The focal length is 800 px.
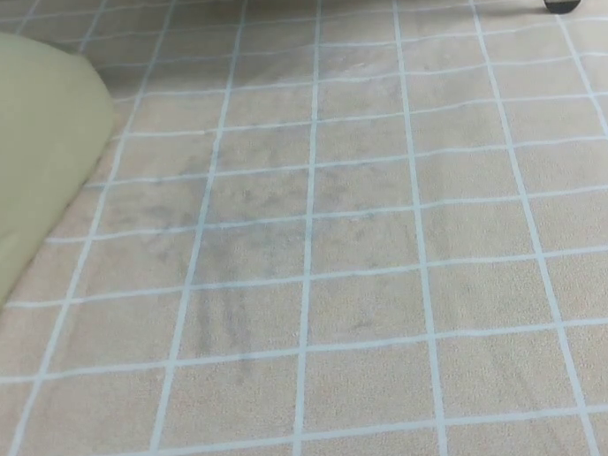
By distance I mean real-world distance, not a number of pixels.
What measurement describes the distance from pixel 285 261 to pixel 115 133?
145mm

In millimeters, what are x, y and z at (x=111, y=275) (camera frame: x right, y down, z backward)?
(-80, 20, -354)

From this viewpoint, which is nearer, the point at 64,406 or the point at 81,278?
the point at 64,406

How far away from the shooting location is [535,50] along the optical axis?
443 millimetres

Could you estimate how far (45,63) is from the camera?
409mm

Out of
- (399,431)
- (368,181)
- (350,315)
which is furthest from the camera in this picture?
(368,181)

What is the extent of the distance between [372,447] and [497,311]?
75mm

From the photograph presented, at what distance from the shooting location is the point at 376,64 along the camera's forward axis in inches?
17.99

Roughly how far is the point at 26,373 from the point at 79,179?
4.36 inches

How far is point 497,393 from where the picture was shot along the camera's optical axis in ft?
0.884

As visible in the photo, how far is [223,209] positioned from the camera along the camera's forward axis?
37.7cm

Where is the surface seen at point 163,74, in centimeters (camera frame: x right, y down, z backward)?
(-7.8, -8.7, -48.2)

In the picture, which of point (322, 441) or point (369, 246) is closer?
point (322, 441)

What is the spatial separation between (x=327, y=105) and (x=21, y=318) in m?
0.184

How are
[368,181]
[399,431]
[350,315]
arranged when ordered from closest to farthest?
[399,431] → [350,315] → [368,181]

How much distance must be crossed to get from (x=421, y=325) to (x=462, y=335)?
16 millimetres

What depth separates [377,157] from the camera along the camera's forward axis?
389mm

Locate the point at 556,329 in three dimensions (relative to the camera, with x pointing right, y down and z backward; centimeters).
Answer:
(9.3, 3.7, -28.7)

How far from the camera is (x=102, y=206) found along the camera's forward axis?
393mm

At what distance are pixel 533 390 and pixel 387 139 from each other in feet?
0.556

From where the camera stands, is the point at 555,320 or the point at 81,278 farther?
the point at 81,278

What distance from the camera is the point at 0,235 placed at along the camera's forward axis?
34.5 centimetres

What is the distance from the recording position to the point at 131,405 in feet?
0.972
